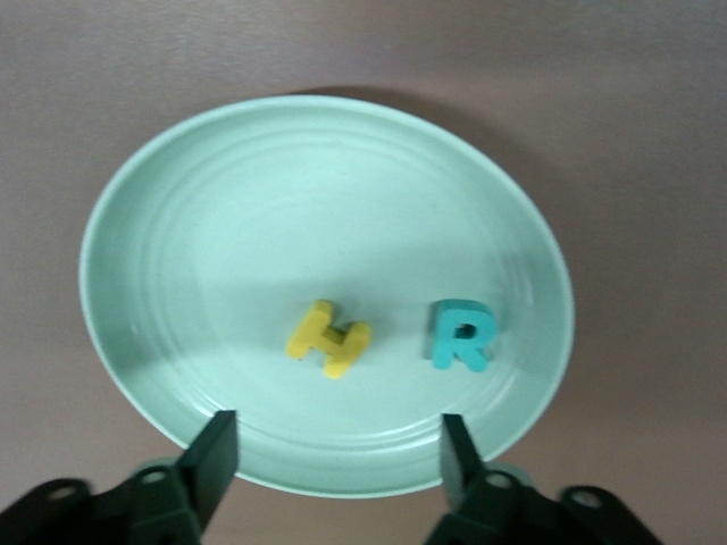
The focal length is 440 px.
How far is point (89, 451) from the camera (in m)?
0.276
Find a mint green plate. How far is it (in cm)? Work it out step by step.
Pixel: (266, 207)
Endpoints: (81, 255), (571, 337)
Size in the image = √((571 − 81)² + (337 − 255)²) = 497 px
Physical size ≈ 19.1 cm
Depth = focal length × physical size ÷ size in the image = 440 × 19.1 ÷ 497 = 16.9 cm
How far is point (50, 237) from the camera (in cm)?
19.9
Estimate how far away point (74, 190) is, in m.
0.186
